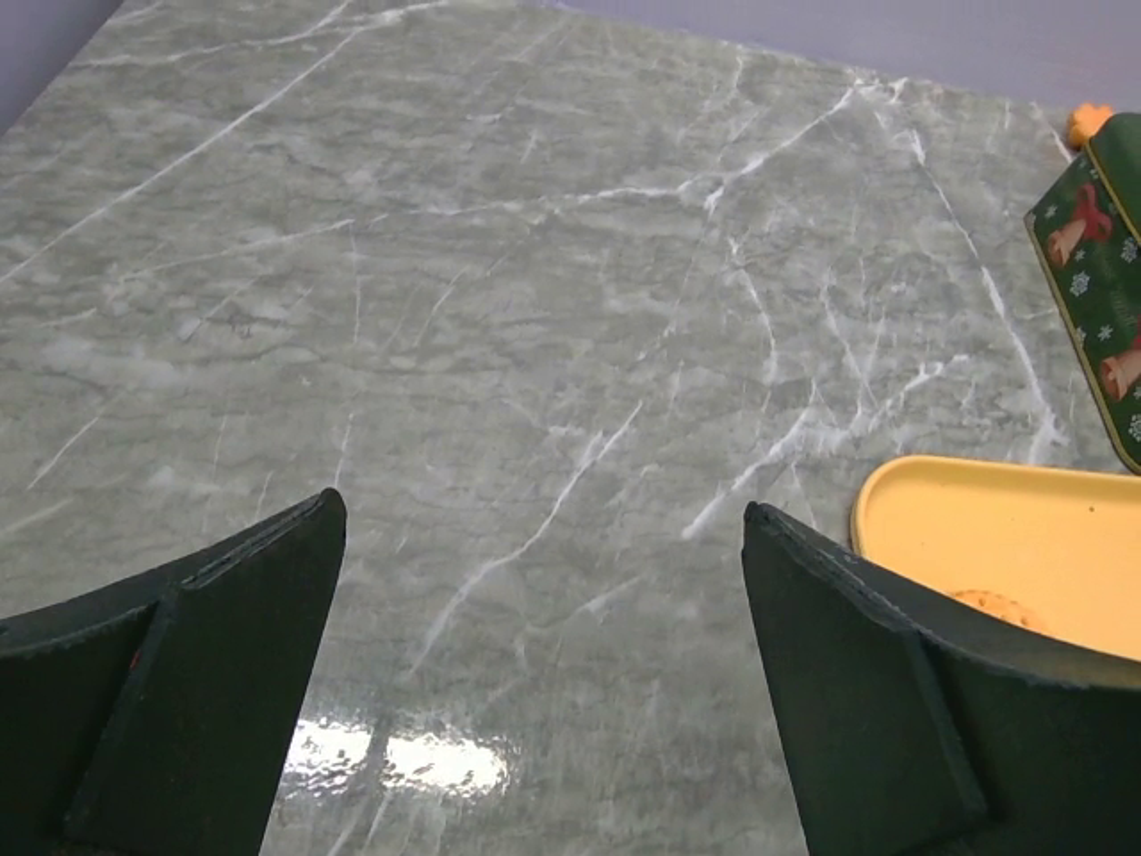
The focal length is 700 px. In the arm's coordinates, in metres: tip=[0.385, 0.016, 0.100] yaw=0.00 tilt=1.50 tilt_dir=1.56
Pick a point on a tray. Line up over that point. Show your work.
Tray: at (1036, 544)
Going straight down, the gripper lands at: (513, 643)
Gap right in the picture ≈ 0.193 m
Gap up in the picture ≈ 0.045 m
Picture right, in the arm's axes = (cos(yaw), sin(yaw)) = (cos(0.00), sin(0.00)) = (1.000, 0.000)
Picture up, in the arm's axes = (-sin(yaw), cos(yaw)) = (0.000, 1.000)
Move = gap right × picture right + gap up × picture up = 0.193 × (1.000, 0.000) + 0.045 × (0.000, 1.000) = (0.193, 0.045) m
Goal = tip + move = (0.385, 0.016) + (0.193, 0.045) = (0.578, 0.061) m
Distance to move = √(0.193² + 0.045²) = 0.198 m
Lined up to begin with (within 0.02 m)? 0.198 ≥ 0.02, so no
